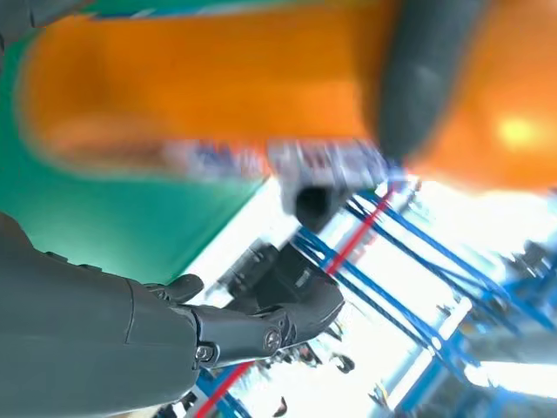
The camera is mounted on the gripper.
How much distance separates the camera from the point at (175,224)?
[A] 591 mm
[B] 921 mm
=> [A] 591 mm
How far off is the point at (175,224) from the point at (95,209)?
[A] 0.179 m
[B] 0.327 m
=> [A] 0.179 m
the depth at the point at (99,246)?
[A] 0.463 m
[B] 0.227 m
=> [A] 0.463 m
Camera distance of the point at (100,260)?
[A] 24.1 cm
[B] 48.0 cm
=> [B] 48.0 cm
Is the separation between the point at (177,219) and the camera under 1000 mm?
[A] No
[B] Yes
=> [B] Yes
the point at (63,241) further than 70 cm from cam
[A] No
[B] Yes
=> [A] No
